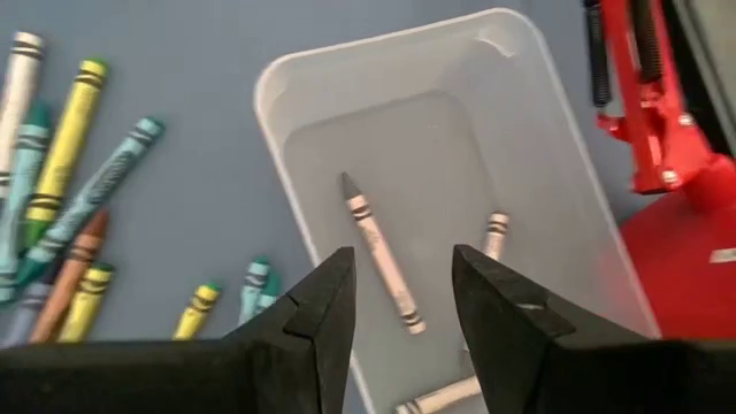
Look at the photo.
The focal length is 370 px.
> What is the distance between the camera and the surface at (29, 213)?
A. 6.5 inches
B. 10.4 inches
A
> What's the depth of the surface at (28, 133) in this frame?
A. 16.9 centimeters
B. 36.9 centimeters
A
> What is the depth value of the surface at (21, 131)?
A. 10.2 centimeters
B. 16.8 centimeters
B
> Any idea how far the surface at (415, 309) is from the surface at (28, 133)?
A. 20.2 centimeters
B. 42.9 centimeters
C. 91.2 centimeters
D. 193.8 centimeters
A
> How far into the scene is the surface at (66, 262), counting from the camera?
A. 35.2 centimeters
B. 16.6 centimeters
B
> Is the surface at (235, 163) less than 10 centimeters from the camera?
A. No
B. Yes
A
